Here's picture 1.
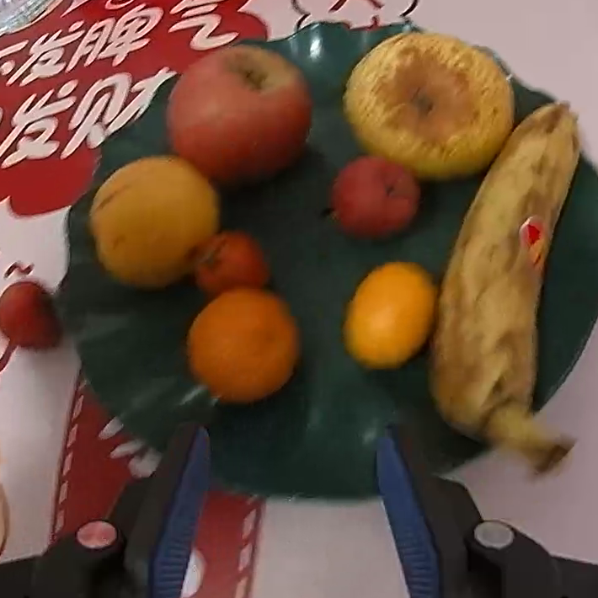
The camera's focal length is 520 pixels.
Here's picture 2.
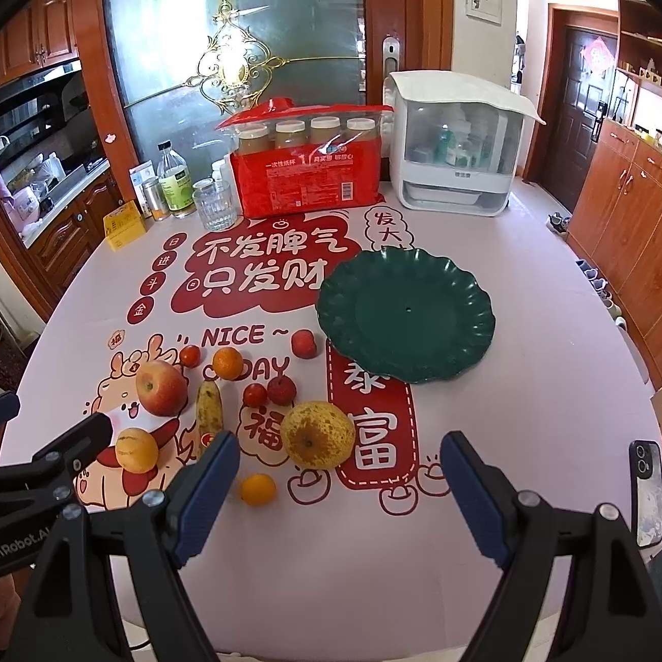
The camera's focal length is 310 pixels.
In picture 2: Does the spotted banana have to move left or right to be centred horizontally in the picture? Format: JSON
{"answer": "right"}
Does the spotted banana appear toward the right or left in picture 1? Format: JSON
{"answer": "right"}
